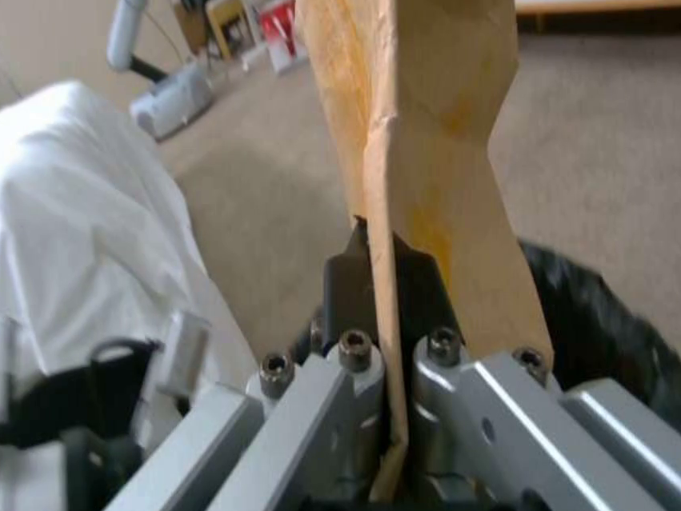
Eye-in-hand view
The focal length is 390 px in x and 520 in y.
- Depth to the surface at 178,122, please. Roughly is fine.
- About 2.4 m.
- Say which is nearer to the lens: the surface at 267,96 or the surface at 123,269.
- Should be the surface at 123,269.
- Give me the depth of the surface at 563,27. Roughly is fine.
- 1.4 m or so.
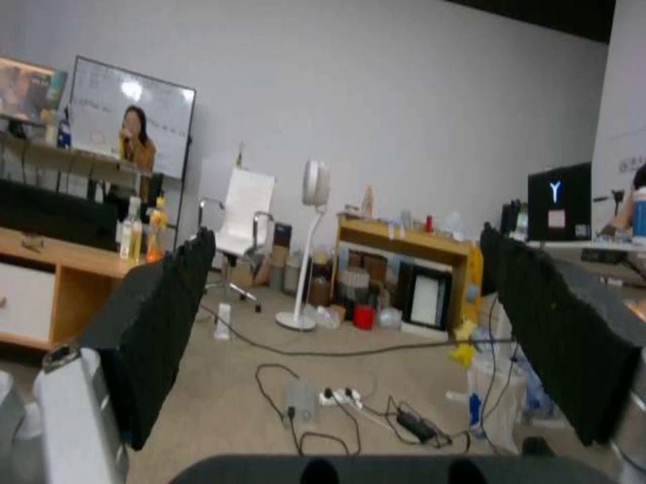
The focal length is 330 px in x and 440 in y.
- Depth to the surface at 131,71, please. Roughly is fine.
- About 4.0 m.
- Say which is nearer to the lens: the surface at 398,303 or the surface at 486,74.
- Should be the surface at 398,303.
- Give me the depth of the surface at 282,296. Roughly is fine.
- 3.4 m or so.
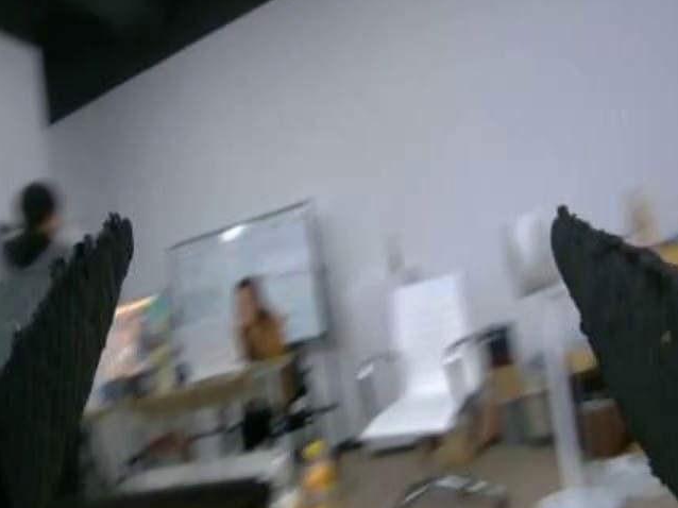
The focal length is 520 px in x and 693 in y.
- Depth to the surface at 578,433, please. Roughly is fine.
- About 2.8 m.
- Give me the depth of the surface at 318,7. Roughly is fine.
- 4.5 m or so.
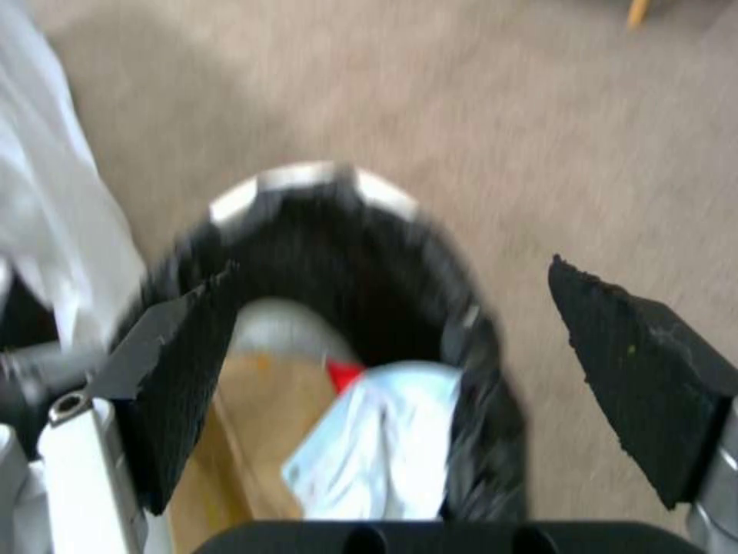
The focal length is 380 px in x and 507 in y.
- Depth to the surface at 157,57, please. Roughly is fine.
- About 1.3 m.
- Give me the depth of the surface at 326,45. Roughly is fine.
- 1.1 m or so.
